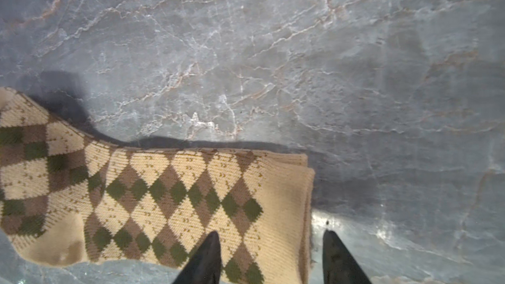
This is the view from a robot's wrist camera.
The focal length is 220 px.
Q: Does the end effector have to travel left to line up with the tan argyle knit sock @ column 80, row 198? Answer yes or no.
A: Yes.
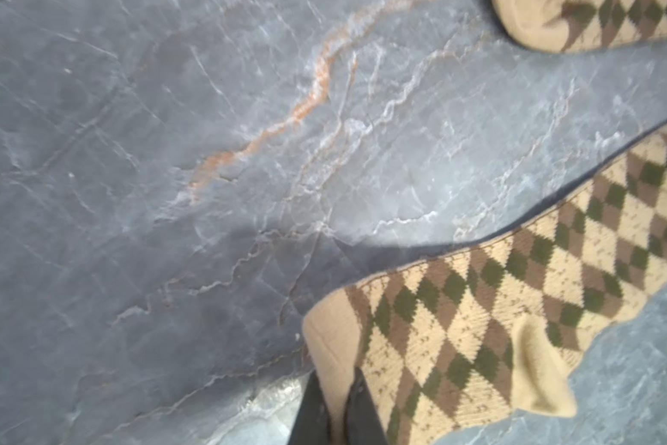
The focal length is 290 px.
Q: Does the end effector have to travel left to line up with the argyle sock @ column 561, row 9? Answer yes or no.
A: No.
